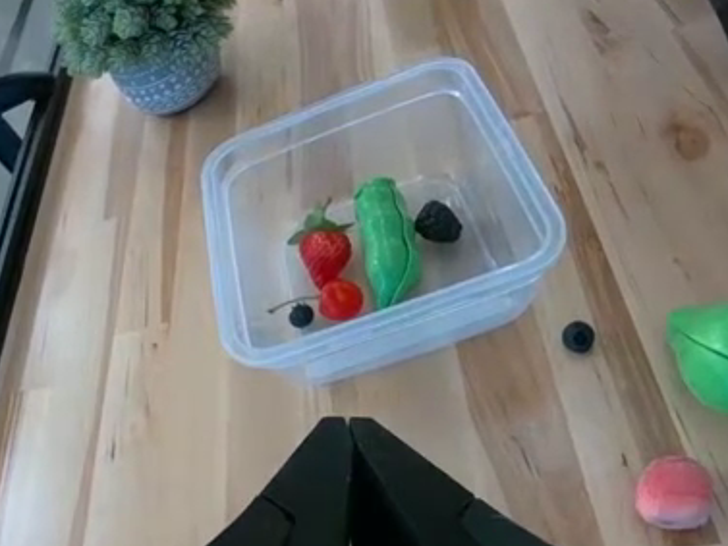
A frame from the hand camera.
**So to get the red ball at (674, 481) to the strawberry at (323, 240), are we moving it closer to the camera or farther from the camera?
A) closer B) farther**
B

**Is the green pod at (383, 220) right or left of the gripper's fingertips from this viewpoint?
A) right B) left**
A

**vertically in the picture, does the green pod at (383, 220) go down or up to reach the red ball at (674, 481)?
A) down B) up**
A

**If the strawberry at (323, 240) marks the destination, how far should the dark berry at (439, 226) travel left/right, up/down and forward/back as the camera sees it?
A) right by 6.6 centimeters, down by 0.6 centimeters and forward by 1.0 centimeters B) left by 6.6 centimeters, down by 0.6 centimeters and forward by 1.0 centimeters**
B

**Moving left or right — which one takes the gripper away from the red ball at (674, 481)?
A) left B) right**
A

